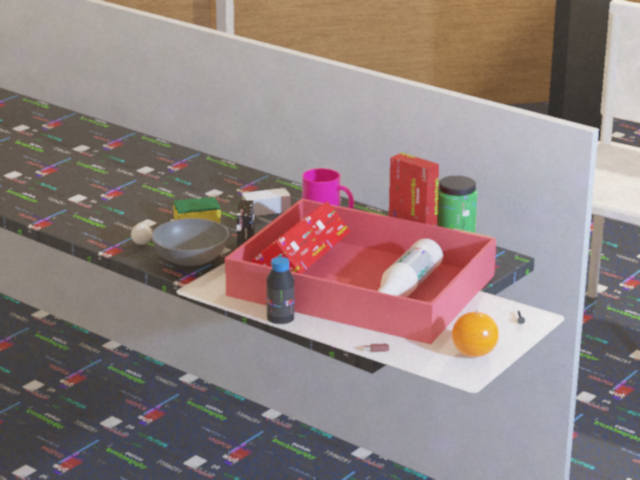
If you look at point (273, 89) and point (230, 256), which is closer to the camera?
point (230, 256)

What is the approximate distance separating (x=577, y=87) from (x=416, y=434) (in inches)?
69.97

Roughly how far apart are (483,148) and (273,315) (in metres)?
0.70

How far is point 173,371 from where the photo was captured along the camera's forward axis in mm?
4040

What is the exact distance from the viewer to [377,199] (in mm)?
3428

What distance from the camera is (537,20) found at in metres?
5.74

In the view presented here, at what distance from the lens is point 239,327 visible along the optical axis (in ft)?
12.63

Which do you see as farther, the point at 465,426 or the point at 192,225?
the point at 465,426

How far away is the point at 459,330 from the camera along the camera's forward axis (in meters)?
2.61

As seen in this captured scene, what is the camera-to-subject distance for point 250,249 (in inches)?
113.39

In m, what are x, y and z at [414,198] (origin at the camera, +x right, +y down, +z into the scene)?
(0.177, -0.078, 2.954)

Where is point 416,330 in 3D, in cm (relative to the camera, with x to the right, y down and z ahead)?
(16.4, 15.4, 268.1)

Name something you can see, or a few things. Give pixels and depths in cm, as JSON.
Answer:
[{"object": "box", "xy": [413, 189], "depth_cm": 294.9}]

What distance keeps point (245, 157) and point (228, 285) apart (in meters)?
0.86

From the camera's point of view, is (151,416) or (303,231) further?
(151,416)

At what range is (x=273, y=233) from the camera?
295.4cm

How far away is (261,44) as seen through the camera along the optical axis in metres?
3.50

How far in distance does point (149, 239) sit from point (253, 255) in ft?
0.80
